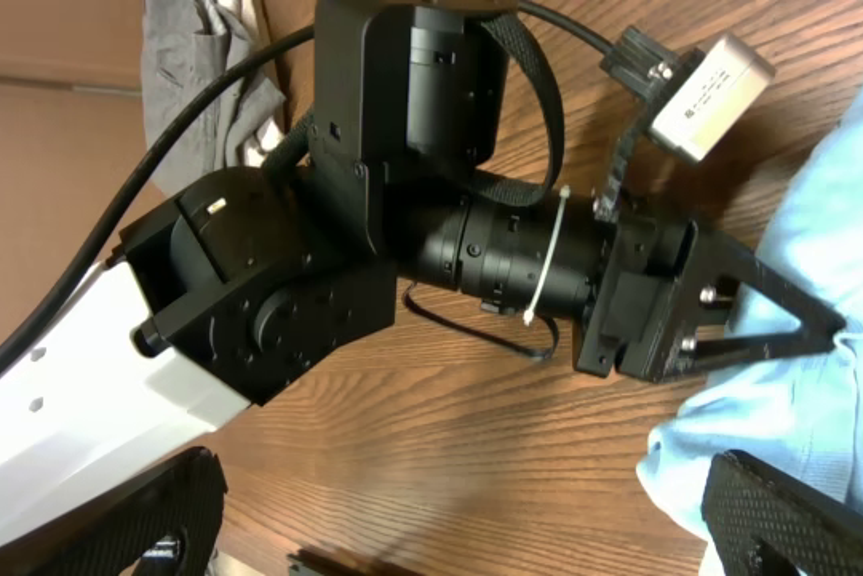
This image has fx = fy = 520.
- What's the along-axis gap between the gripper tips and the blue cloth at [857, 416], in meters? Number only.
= 0.085
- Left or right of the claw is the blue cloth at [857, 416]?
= right
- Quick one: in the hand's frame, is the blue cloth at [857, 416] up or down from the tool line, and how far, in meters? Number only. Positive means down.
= 0.054
